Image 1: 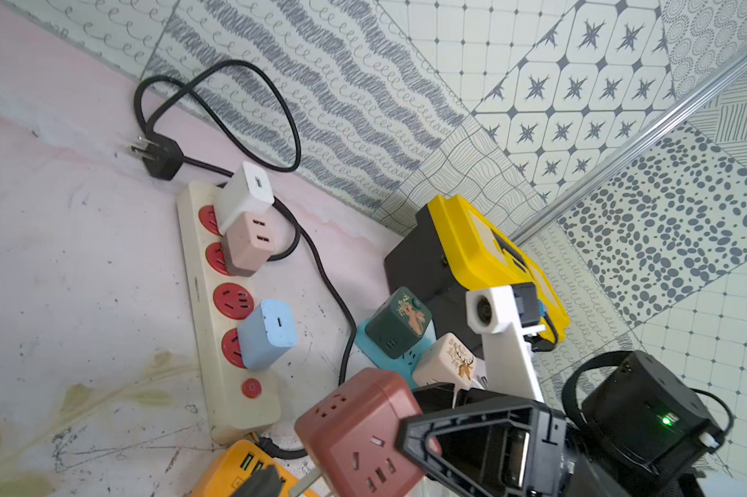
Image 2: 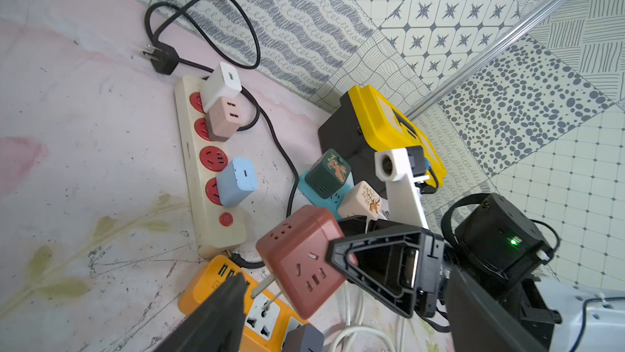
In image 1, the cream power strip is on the left.
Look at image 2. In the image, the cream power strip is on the left.
